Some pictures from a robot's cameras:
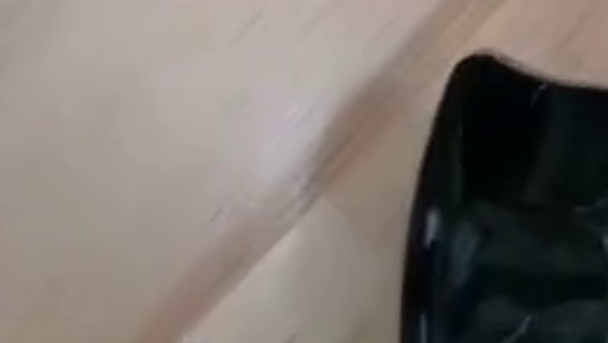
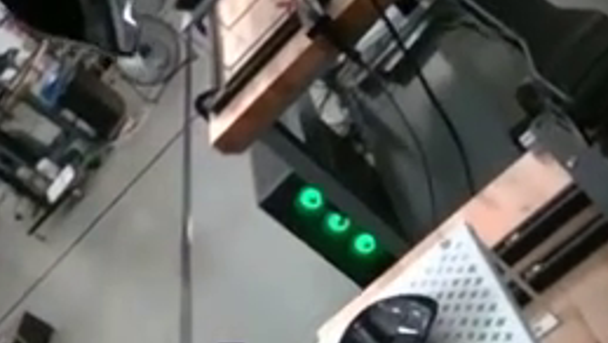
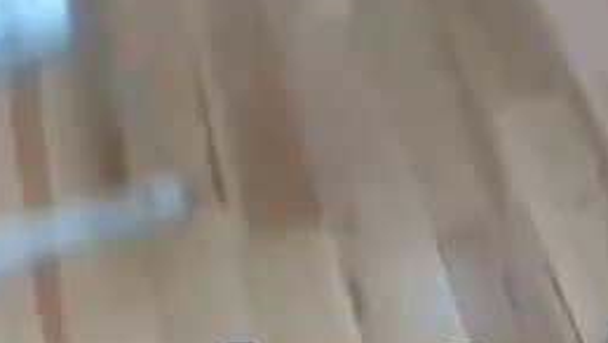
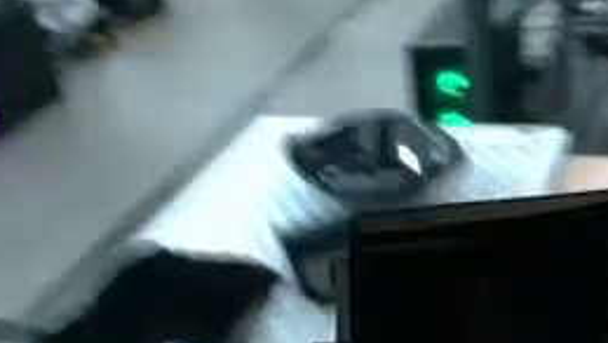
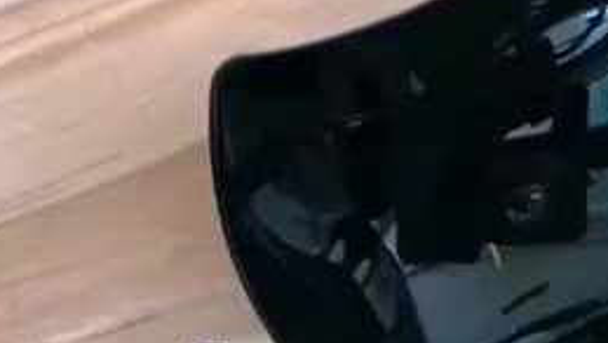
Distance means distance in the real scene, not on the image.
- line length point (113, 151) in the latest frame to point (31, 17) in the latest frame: 26 millimetres.
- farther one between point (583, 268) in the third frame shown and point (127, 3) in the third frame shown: Point (127, 3) in the third frame shown.
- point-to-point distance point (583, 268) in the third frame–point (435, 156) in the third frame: 86 millimetres.
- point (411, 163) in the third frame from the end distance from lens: 367 millimetres.
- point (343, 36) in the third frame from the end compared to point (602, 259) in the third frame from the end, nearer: Point (602, 259) in the third frame from the end.
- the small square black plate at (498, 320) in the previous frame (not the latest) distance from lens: 121 millimetres.
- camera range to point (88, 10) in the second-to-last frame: 4413 millimetres.
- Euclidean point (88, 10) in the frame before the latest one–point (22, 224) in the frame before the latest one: 2052 millimetres.
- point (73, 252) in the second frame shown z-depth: 5161 millimetres.
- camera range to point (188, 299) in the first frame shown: 118 millimetres.
